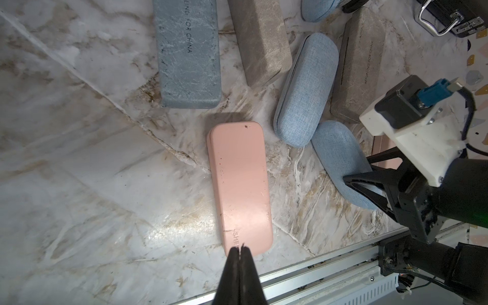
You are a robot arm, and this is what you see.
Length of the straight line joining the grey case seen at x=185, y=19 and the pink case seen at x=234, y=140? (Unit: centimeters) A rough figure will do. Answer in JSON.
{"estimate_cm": 13}
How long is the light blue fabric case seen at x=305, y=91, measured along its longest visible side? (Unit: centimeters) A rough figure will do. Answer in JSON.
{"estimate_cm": 15}
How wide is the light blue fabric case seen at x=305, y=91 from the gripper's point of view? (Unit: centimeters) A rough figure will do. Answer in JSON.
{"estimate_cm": 6}
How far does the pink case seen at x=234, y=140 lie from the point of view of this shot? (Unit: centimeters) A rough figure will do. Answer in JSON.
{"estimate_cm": 20}
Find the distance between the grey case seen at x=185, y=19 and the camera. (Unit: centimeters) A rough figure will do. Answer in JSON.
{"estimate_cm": 18}
